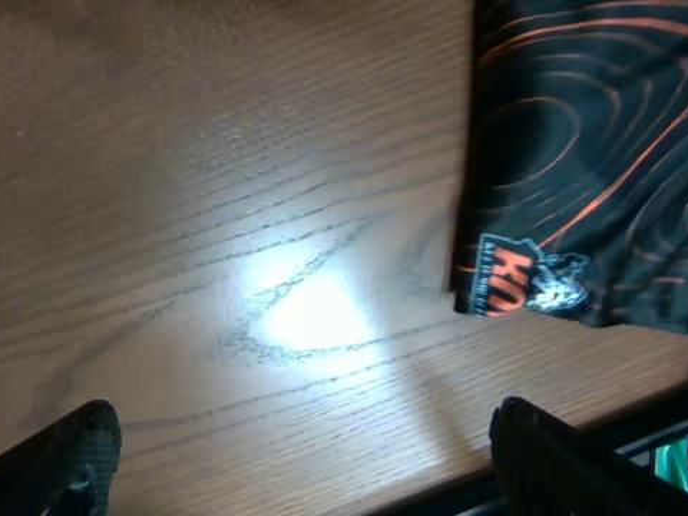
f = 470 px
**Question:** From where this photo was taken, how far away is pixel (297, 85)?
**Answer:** 20.5cm.

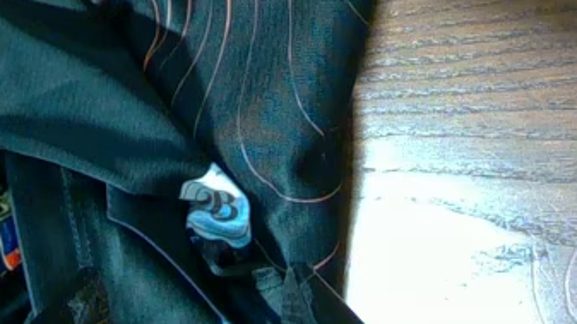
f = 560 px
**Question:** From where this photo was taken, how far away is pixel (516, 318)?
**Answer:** 18.4cm.

